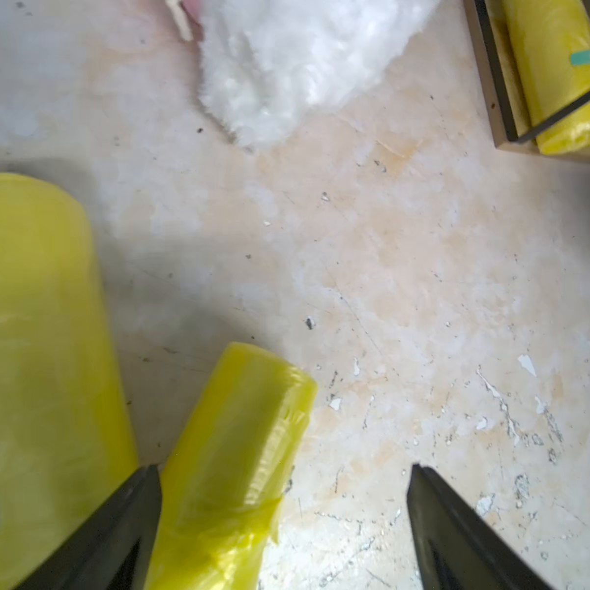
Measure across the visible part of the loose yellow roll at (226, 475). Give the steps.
Physical size ≈ 4.8 cm
Opposite edges: (168, 458), (284, 492)
Apparent size = √((284 - 168)² + (492 - 458)²) = 121 px
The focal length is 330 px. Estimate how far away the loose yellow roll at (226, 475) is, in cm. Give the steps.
Distance from the camera = focal length · physical size / apparent size = 330 · 4.8 / 121 = 13.1 cm
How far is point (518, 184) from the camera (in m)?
0.289
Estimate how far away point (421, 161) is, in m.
0.256
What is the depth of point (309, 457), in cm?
18.2
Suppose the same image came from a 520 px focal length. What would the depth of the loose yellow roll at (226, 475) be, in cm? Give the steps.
Distance from the camera = focal length · physical size / apparent size = 520 · 4.8 / 121 = 20.6 cm
